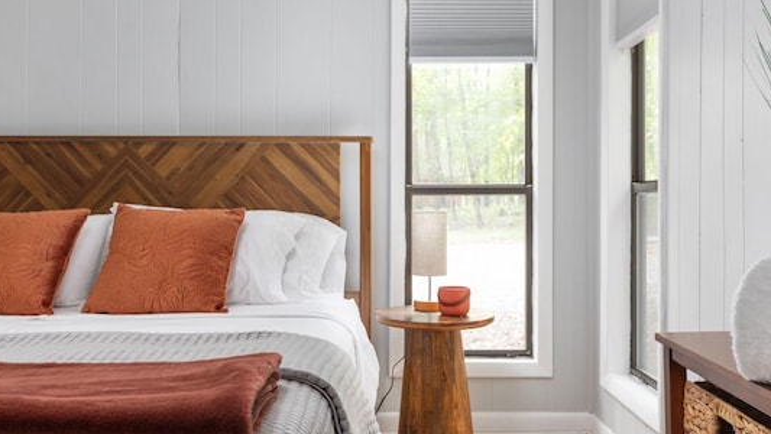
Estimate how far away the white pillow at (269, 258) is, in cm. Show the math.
Edge pixels: (274, 211), (254, 304)
Real span ~ 36.2 cm
Span in pixels = sqrt((274 - 254)**2 + (304 - 211)**2) = 95 px
Focal length ~ 760 px
Depth = focal length * real span / span in pixels = 760 * 36.2 / 95 = 289.6 cm
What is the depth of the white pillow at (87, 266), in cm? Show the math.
Edge pixels: (103, 213), (67, 308)
Real span ~ 38.0 cm
Span in pixels = sqrt((103 - 67)**2 + (308 - 213)**2) = 102 px
Depth = focal length * real span / span in pixels = 760 * 38.0 / 102 = 283.1 cm
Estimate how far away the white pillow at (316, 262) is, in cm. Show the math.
Edge pixels: (309, 215), (309, 297)
Real span ~ 33.4 cm
Span in pixels = 297 - 215 = 82 px
Depth = focal length * real span / span in pixels = 760 * 33.4 / 82 = 309.6 cm
